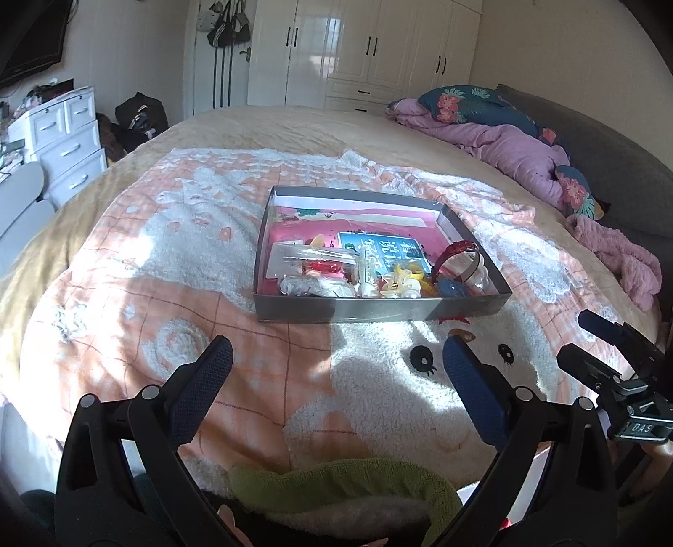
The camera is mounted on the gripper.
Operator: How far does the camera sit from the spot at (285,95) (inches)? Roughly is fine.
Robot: Its depth is about 86 in.
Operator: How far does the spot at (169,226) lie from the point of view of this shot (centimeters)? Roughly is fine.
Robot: The spot at (169,226) sits about 33 cm away.
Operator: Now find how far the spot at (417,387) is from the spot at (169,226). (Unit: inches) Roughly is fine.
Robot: Roughly 15 in in a straight line.
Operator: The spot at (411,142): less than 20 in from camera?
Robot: No.
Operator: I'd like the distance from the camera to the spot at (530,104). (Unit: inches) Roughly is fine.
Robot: The camera is 48 in from the spot at (530,104).
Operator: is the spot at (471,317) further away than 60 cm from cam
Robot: No.
